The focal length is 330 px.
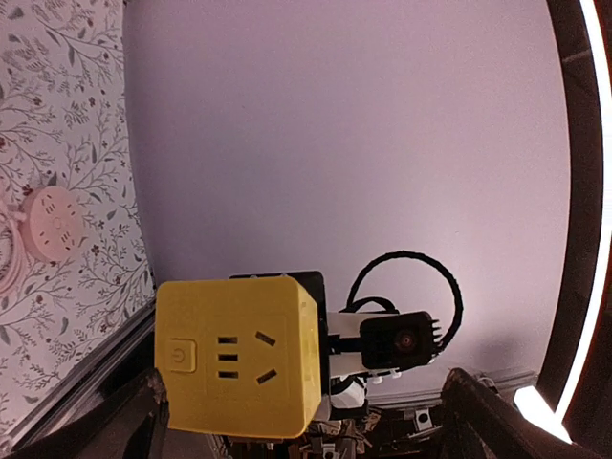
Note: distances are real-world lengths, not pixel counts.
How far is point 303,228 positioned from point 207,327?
1.744 ft

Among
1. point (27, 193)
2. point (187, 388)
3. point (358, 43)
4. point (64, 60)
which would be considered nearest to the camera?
point (187, 388)

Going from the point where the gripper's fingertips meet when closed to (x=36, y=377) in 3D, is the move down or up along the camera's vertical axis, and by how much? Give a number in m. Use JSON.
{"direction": "down", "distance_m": 0.144}

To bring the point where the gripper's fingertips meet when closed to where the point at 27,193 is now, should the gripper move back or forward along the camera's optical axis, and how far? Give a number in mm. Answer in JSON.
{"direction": "forward", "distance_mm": 224}

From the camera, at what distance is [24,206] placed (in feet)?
1.020

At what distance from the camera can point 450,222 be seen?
61.4cm

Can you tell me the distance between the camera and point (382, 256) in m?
0.631

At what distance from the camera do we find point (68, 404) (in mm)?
332

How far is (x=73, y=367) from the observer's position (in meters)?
0.360

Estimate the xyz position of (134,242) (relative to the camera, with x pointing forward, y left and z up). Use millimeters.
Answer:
(572, 326, -35)

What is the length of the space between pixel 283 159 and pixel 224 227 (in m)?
0.184

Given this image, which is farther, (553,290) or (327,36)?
(553,290)

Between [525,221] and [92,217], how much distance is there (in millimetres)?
834

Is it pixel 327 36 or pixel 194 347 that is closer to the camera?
pixel 194 347

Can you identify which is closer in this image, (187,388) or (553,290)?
(187,388)

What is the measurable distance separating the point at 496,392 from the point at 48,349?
902mm

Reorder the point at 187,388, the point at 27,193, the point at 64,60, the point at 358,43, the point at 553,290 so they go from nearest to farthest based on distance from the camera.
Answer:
the point at 187,388
the point at 27,193
the point at 64,60
the point at 358,43
the point at 553,290

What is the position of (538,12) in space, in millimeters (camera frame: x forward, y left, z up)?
(495, -531, 477)

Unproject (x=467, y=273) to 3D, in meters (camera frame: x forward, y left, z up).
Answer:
(0.633, -0.349, -0.106)

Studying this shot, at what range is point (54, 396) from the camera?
31.0 centimetres

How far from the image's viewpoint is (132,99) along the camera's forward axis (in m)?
0.572

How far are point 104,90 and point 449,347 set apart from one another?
896mm

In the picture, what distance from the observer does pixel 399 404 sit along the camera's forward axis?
2.358 feet

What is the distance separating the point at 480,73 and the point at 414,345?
0.593 meters

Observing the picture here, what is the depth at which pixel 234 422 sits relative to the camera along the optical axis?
99 mm

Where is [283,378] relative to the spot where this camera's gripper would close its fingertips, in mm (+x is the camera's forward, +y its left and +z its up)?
(11, 7, 0)

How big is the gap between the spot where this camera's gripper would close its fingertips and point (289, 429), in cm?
1.9
